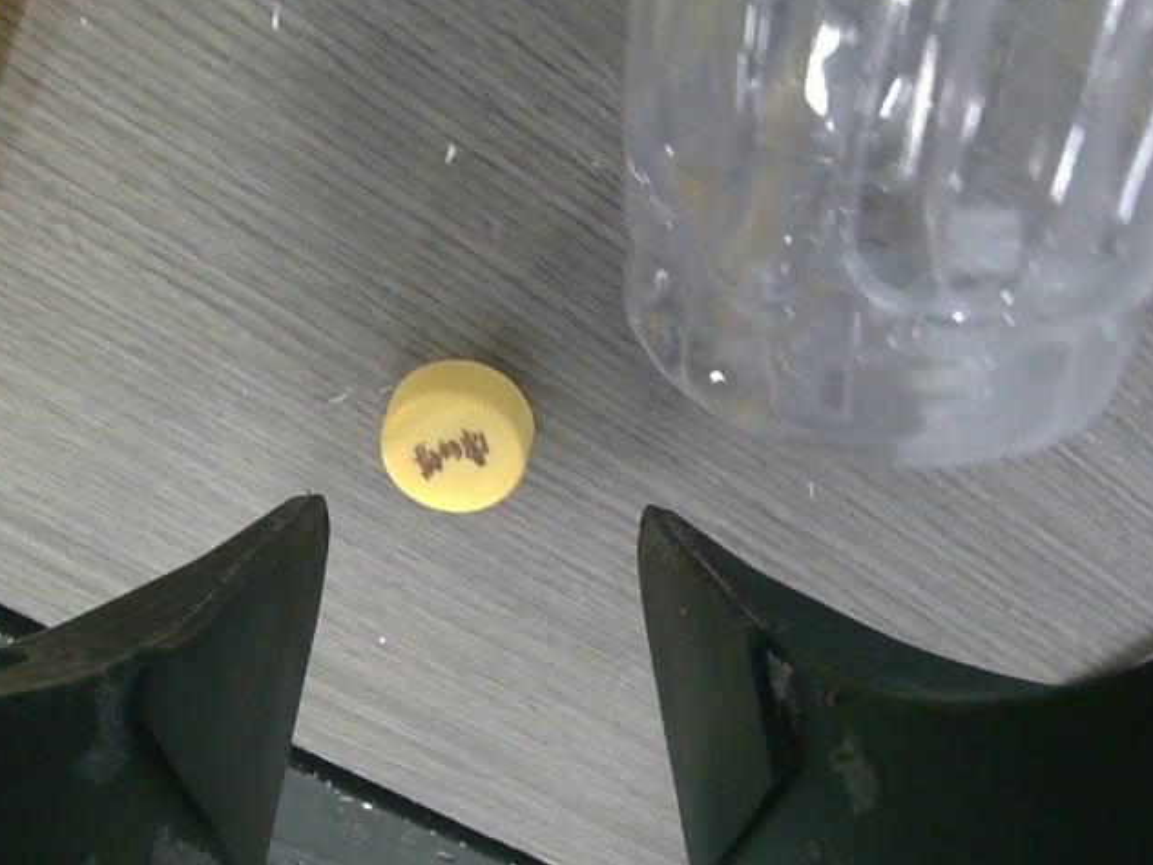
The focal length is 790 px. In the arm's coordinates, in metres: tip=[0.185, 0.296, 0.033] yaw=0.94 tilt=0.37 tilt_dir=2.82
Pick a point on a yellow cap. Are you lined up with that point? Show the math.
Yellow cap: at (458, 411)
Spot straight below the gripper: (484, 489)
Offset right in the picture ≈ -0.004 m
Offset up in the picture ≈ 0.018 m
Picture right, in the arm's axes = (cos(yaw), sin(yaw)) = (cos(0.94), sin(0.94)) = (0.590, 0.808)
Picture up, in the arm's axes = (-sin(yaw), cos(yaw)) = (-0.808, 0.590)
Move = offset right · picture right + offset up · picture up = -0.004 · (0.590, 0.808) + 0.018 · (-0.808, 0.590) = (-0.017, 0.007) m
Target = tip + move = (0.185, 0.296) + (-0.017, 0.007) = (0.168, 0.303) m
Length of the move = √((-0.017)² + 0.007²) = 0.018 m
Lined up (within 0.02 m)? 0.018 < 0.02, so yes
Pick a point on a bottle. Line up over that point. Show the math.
Bottle: at (911, 150)
Spot straight below the gripper: (484, 489)
Offset right in the picture ≈ 0.048 m
Offset up in the picture ≈ 0.076 m
Picture right, in the arm's axes = (cos(yaw), sin(yaw)) = (cos(0.94), sin(0.94)) = (0.590, 0.808)
Picture up, in the arm's axes = (-sin(yaw), cos(yaw)) = (-0.808, 0.590)
Move = offset right · picture right + offset up · picture up = 0.048 · (0.590, 0.808) + 0.076 · (-0.808, 0.590) = (-0.033, 0.084) m
Target = tip + move = (0.185, 0.296) + (-0.033, 0.084) = (0.152, 0.380) m
Length of the move = √((-0.033)² + 0.084²) = 0.090 m
Lined up before the move (within 0.02 m)? 0.090 ≥ 0.02, so no
